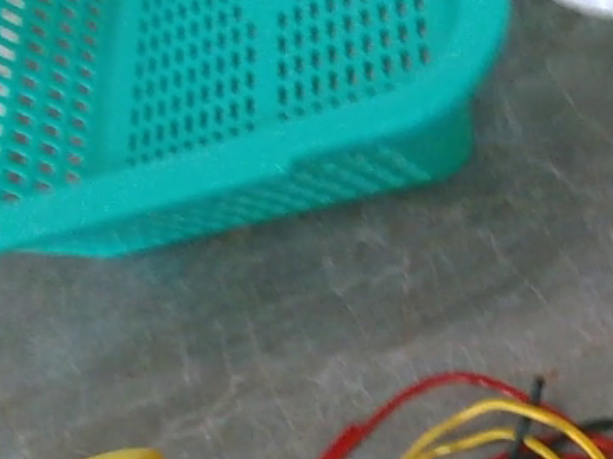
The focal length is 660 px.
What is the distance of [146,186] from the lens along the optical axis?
0.21m

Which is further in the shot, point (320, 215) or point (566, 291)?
point (320, 215)

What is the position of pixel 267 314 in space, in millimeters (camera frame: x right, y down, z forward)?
(-16, 37, 289)

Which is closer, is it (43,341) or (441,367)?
(441,367)

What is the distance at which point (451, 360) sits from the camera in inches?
9.57

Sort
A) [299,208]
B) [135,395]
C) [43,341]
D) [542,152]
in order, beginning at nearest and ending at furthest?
[542,152]
[299,208]
[135,395]
[43,341]

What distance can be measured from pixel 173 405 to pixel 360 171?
0.452ft

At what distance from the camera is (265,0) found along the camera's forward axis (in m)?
0.35

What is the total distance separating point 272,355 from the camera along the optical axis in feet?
0.92

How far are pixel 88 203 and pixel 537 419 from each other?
0.530ft

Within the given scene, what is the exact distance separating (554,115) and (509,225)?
0.05 meters

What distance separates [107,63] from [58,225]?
7.38 inches

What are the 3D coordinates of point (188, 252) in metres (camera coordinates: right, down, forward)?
(-0.054, 0.011, 0.322)

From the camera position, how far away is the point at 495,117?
0.880ft

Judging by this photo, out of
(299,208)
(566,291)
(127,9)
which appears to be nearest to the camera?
(566,291)

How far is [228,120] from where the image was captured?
0.33 meters

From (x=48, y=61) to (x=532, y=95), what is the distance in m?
0.25

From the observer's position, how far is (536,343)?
0.754ft

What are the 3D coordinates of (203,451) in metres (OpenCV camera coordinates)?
(-0.042, 0.092, 0.282)

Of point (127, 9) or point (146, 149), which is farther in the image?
point (127, 9)

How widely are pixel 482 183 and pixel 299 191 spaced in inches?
2.89

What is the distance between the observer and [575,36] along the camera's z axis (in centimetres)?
26.3

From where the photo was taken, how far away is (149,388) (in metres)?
0.31
